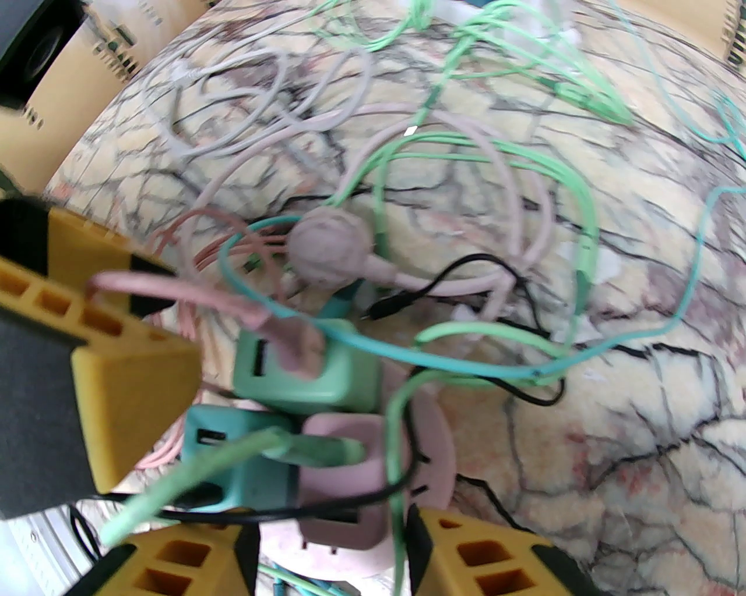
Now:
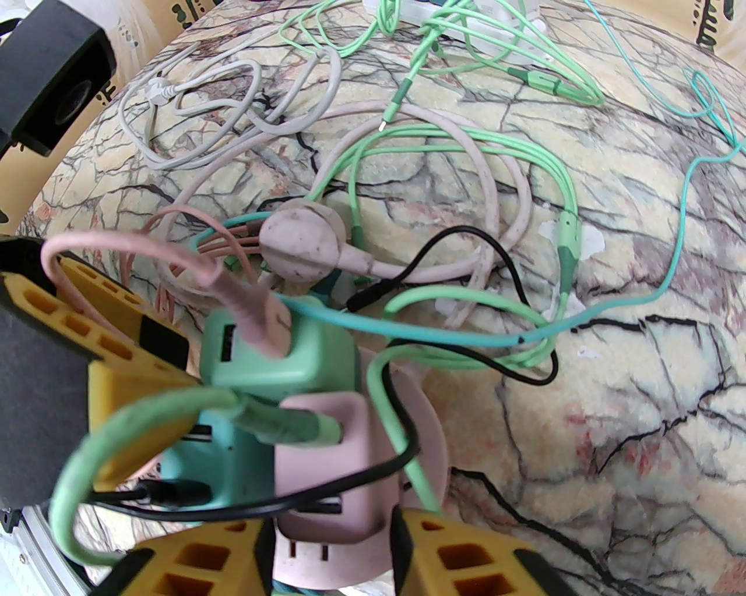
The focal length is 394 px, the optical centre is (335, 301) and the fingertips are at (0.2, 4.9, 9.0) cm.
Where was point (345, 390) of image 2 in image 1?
[369, 412]
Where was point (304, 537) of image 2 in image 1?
[320, 541]
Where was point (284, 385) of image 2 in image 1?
[313, 403]
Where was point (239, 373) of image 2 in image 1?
[270, 389]
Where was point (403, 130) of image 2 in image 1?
[432, 136]
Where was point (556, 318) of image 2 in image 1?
[569, 341]
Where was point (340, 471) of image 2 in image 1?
[360, 487]
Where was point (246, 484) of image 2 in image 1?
[257, 486]
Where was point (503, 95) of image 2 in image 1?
[531, 104]
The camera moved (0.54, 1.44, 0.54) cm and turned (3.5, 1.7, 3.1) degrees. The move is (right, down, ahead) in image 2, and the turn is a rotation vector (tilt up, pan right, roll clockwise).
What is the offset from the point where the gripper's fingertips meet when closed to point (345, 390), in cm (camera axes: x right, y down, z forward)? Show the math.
In image 1: (369, 412)
Lens distortion: small
With the camera's turn undone = (369, 412) rotated by (-3.5, -1.7, -3.1) degrees = (364, 436)
Disparity in y = 436 - 390 = 46 px
Pixels from centre = 436 - 301 = 135 px
Depth = (focal length * move down - pixels from centre * move ahead) / disparity = (394 * 1.44 - 135 * 0.54) / 46 = (567.36 - 72.9) / 46 = 494.46 / 46 = 10.7 cm
Right of the camera = (x - centre x) * depth / focal length = (345 - 335) * 10.7 / 394 = 0.3 cm
Down from the camera = (y - centre y) * depth / focal length = (390 - 301) * 10.7 / 394 = 2.4 cm
Offset = (right, down, depth) - fingertips = (0.3, 2.4, 10.7) - (0.2, 4.9, 9.0) = (0.1, -2.5, 1.7) cm
Between the fingers? no
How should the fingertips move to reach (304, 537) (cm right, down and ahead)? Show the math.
In image 1: (320, 541)
Lens distortion: too large to triangulate
Depth: about 8.4 cm
Right of the camera: about -0.8 cm
Down from the camera: about 5.9 cm
Offset = (right, down, depth) - fingertips = (-0.8, 5.9, 8.4) - (0.2, 4.9, 9.0) = (-1.0, 1.0, -0.6) cm
Between the fingers? yes
